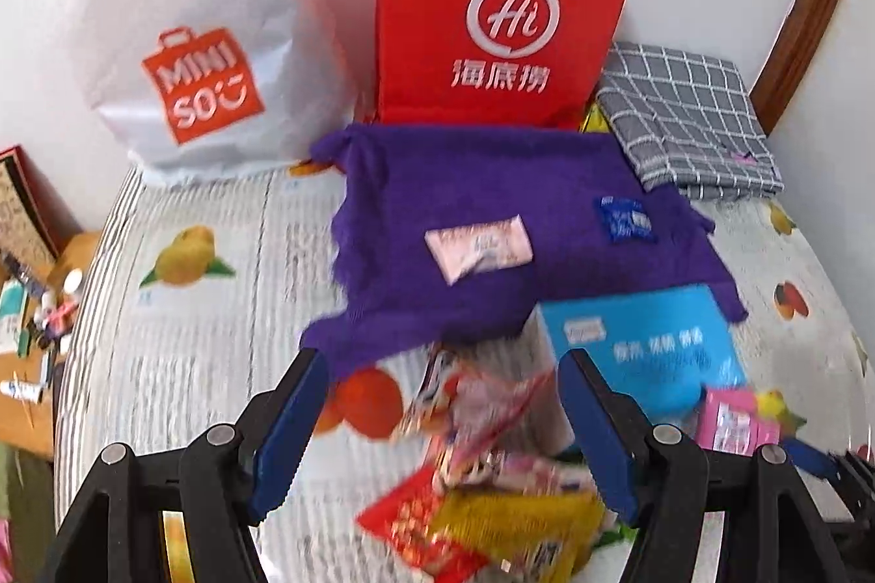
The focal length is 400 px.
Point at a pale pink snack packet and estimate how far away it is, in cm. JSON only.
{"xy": [480, 245], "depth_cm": 30.4}
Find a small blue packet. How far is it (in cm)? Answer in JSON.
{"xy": [624, 220], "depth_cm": 35.3}
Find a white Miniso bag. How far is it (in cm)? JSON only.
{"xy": [190, 14], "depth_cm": 20.6}
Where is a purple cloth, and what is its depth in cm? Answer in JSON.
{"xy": [490, 196], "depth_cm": 37.0}
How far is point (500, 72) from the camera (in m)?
0.35
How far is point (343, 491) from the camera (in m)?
0.20
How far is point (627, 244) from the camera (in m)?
0.35
